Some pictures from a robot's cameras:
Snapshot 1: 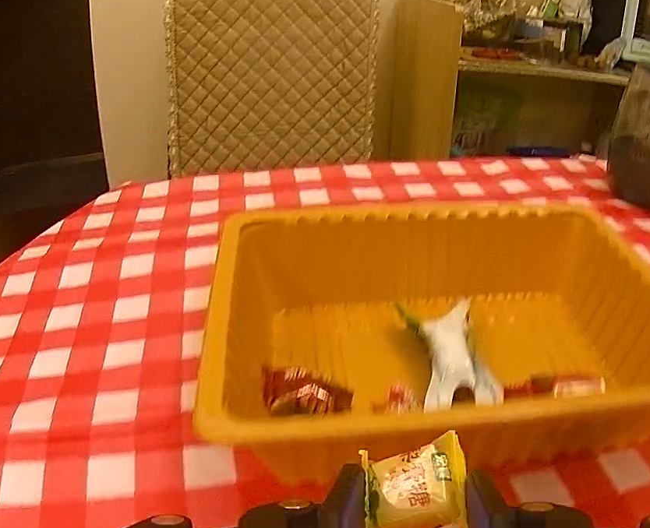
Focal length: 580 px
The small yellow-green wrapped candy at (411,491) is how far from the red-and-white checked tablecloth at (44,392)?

About 29.0 centimetres.

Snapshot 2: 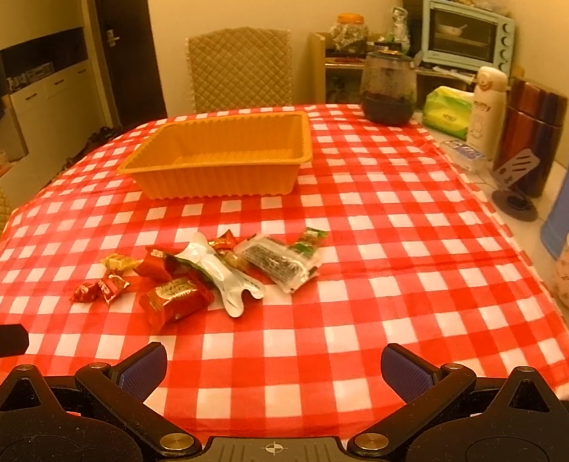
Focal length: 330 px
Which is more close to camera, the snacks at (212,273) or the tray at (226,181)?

The closer one is the snacks.

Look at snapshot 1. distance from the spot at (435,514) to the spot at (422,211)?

About 29.5 centimetres apart.

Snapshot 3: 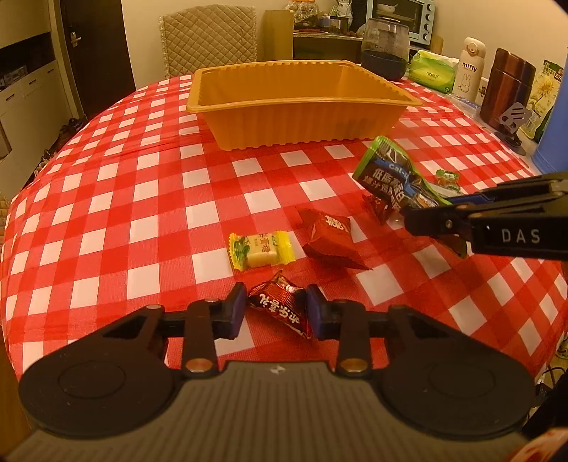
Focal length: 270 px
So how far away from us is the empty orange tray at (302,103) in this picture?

25.0 centimetres, roughly.

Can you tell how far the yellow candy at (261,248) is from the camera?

Estimated at 18.5 centimetres.

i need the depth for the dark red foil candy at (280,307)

The camera is 14.1 centimetres from the dark red foil candy at (280,307).

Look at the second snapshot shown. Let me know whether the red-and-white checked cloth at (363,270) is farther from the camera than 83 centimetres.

No

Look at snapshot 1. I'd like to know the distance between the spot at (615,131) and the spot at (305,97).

It's about 72.0 centimetres.

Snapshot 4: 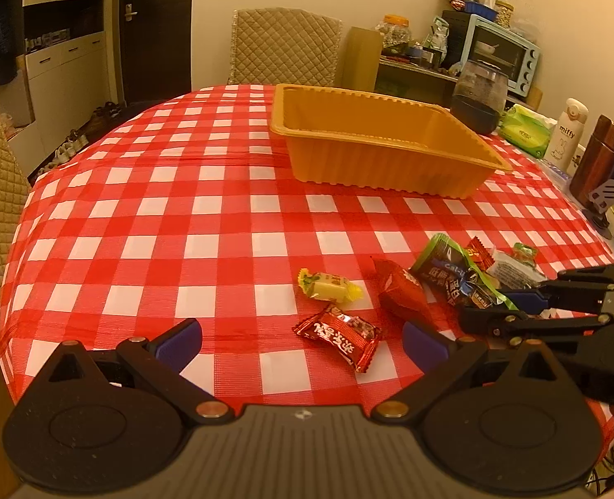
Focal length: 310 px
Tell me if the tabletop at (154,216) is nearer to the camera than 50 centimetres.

Yes

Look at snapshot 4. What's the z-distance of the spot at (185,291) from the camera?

Looks like 20.6 centimetres.

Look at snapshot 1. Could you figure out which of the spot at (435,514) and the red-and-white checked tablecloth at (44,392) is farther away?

The red-and-white checked tablecloth at (44,392) is the farther one.

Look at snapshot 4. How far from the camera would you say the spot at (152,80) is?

That's 248.1 centimetres.

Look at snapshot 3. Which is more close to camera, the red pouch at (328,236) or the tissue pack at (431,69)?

The red pouch sits closer.

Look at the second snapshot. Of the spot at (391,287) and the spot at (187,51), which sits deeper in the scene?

The spot at (187,51) lies farther out.

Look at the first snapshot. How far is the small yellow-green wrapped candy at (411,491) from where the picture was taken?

13.7 centimetres.

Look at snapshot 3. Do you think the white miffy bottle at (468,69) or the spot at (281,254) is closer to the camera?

I'd say the spot at (281,254).

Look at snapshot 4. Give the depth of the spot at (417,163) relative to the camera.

Roughly 29.6 centimetres.

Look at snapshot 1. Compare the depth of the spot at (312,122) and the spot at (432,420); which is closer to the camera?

Going with the spot at (432,420).

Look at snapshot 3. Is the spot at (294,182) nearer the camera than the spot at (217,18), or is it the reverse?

Closer: the spot at (294,182)

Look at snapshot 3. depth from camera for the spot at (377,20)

It's roughly 46.6 centimetres from the lens.

